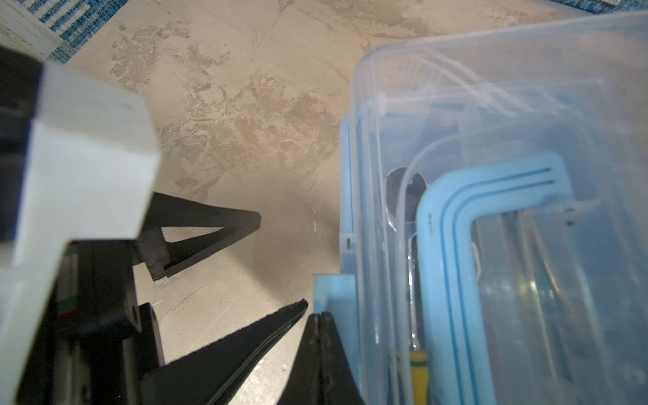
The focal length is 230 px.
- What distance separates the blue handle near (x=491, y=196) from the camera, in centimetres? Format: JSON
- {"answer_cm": 8.4}
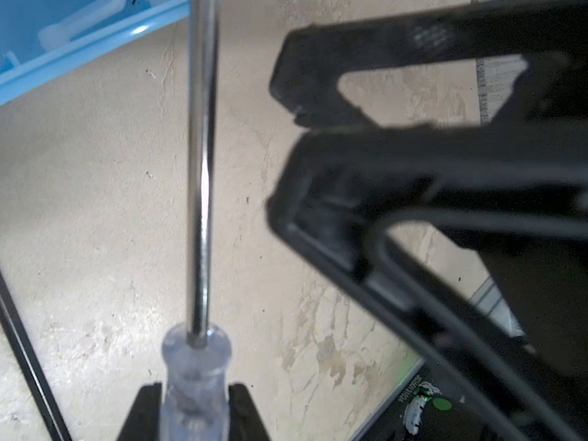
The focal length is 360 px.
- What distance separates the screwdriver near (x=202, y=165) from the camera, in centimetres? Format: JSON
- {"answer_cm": 6.1}
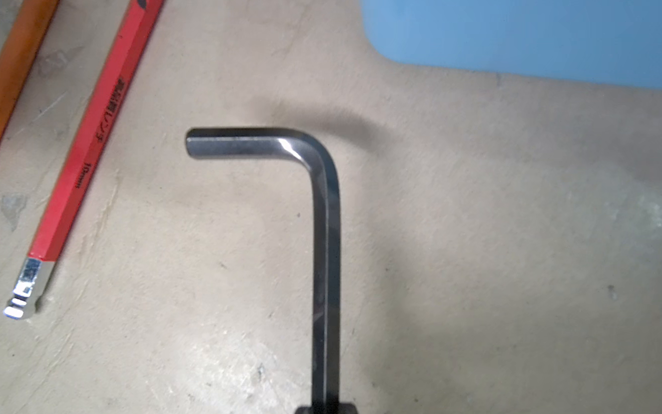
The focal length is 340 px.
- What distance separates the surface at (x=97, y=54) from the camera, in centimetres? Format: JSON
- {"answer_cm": 16.7}
